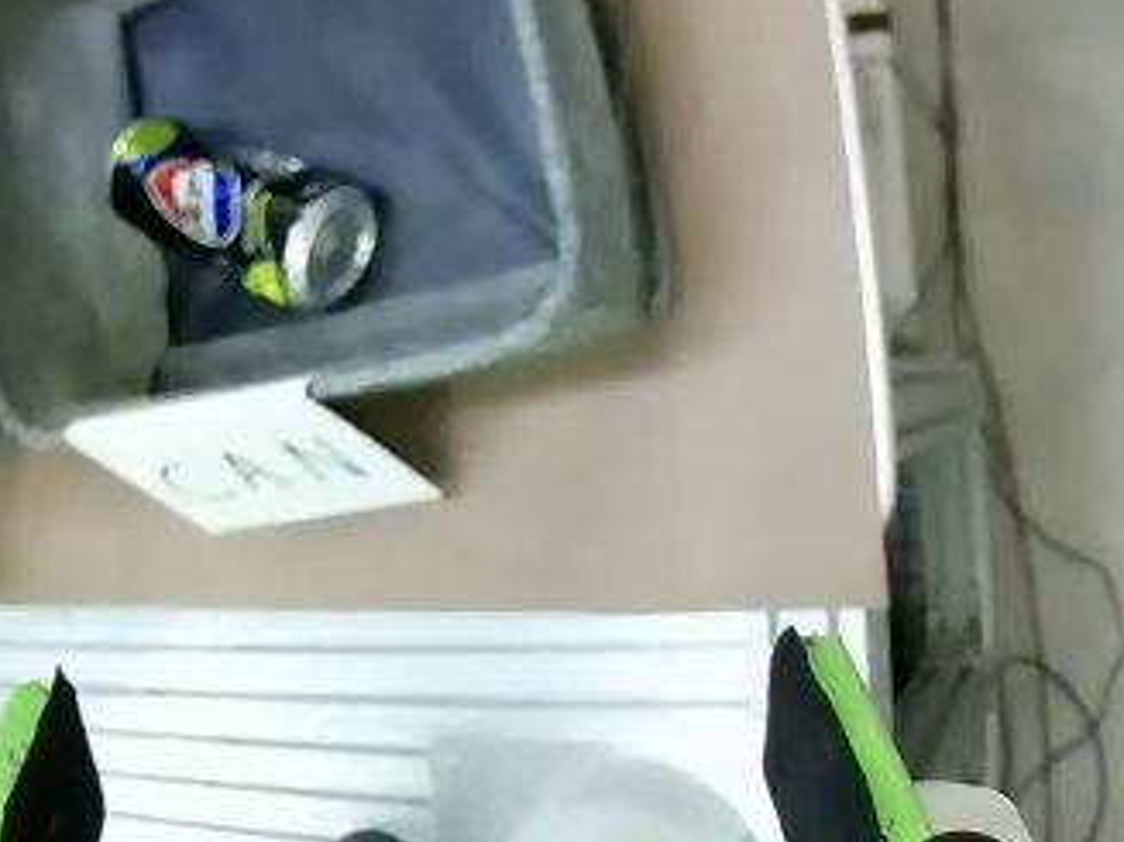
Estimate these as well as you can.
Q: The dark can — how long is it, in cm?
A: 12.1cm
